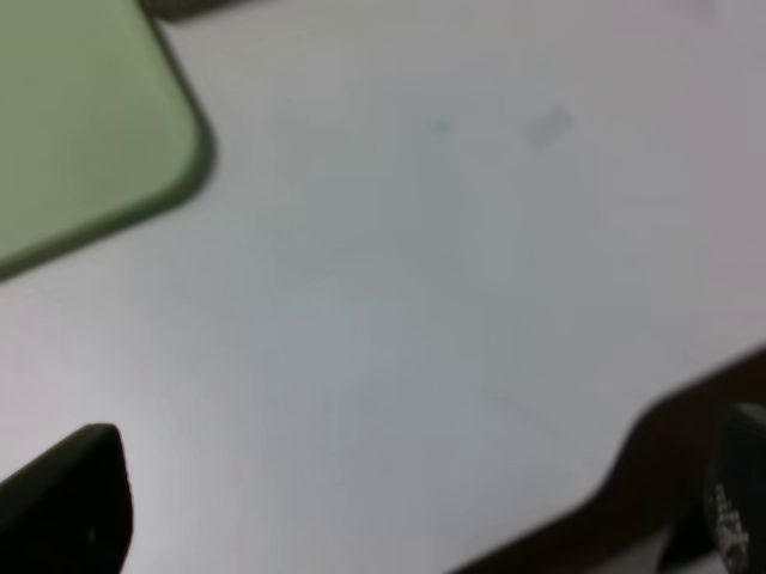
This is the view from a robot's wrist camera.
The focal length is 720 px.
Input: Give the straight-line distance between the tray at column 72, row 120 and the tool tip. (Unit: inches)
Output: approximately 11.5 in
